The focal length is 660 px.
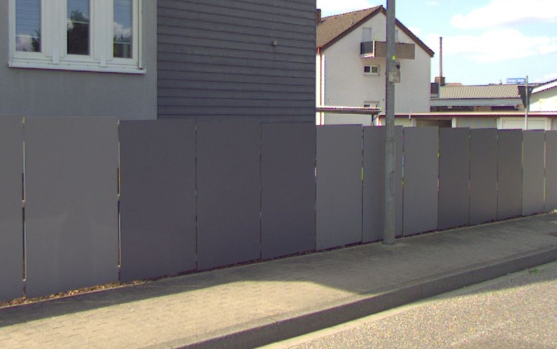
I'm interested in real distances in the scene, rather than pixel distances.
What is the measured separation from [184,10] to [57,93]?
10.7ft

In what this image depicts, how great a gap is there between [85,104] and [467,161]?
5.79m

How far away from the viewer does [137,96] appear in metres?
7.92

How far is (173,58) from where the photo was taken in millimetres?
9749

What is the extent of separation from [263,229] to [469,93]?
70.7 meters

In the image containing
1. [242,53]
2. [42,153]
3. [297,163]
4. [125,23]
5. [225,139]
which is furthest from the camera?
[242,53]

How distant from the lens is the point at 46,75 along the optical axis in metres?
7.03

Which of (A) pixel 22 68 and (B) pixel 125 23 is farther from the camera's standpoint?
(B) pixel 125 23

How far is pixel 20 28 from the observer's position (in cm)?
690

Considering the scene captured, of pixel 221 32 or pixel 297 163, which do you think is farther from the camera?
pixel 221 32

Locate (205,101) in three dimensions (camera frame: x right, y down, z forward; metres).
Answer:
(-1.15, -1.09, 10.22)

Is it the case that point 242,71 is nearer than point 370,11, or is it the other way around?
point 242,71

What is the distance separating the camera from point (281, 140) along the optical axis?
7.19 meters

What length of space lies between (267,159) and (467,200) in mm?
4326

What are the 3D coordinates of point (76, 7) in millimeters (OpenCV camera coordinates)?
(-2361, -1871, 7366)

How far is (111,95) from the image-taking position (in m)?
7.66

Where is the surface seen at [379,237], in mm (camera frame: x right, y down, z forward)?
(1249, 763, 8695)

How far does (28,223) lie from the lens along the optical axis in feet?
16.3

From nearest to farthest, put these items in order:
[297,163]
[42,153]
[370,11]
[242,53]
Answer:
1. [42,153]
2. [297,163]
3. [242,53]
4. [370,11]

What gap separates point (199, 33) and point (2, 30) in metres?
3.86

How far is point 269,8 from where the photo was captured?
36.5 ft

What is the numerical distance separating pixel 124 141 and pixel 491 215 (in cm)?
699

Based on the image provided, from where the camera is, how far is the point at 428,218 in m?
9.48
